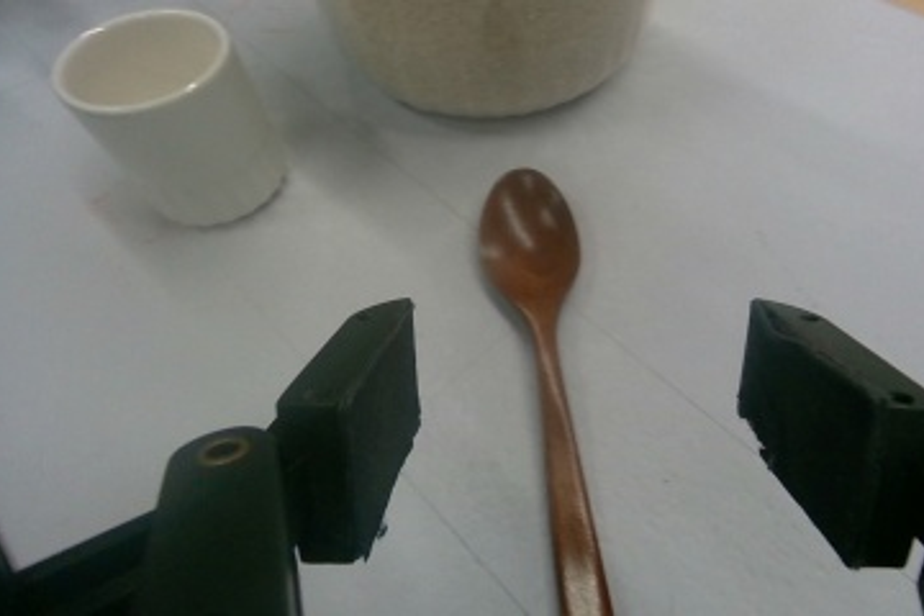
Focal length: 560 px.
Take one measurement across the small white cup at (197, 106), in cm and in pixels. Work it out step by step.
True size: about 5.7 cm
Endpoints: (109, 151), (247, 82)
Apparent size = sqrt((247 - 109)^2 + (151 - 82)^2) = 154 px
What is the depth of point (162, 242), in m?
0.25
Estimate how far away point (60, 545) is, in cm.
18.6
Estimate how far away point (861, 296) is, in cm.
23.3
